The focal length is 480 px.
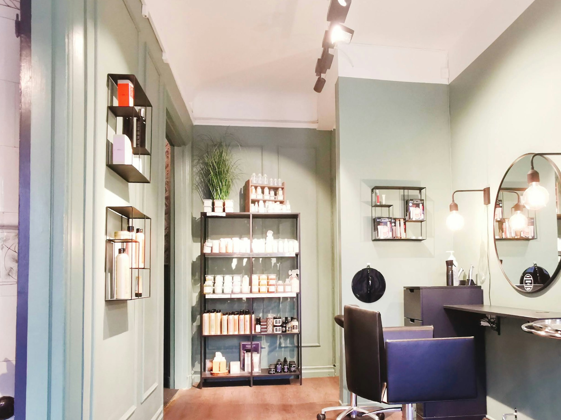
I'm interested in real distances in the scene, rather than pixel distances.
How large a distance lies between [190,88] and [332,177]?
196cm

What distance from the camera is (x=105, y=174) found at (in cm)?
268

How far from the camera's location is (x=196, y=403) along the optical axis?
15.3 feet

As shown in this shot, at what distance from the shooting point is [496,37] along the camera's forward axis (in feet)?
12.6

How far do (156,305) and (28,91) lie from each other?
2149 mm

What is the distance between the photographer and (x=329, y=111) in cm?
577

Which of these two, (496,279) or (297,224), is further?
(297,224)

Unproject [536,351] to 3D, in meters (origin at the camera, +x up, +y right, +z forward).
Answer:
(-0.96, 1.73, 3.00)

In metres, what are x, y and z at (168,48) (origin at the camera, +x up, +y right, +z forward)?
(1.38, -0.94, 4.42)

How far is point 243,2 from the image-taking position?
415cm

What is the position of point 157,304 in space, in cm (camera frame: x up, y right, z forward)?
(-77, -97, 389)

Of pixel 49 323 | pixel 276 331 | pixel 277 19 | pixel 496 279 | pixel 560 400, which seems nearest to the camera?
pixel 49 323

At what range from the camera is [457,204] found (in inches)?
170

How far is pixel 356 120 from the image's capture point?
4634 millimetres

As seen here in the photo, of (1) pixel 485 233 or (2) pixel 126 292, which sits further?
(1) pixel 485 233

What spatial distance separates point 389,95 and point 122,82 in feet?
9.02

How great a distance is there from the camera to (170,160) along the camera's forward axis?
5.70 metres

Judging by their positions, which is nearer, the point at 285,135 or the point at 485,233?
the point at 485,233

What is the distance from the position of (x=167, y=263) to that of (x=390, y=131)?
2.84 meters

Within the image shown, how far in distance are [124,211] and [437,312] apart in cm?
244

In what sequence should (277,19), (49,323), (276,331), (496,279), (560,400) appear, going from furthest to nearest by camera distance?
(276,331)
(277,19)
(496,279)
(560,400)
(49,323)

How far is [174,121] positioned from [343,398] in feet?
10.3

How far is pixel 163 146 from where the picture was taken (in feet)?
13.7
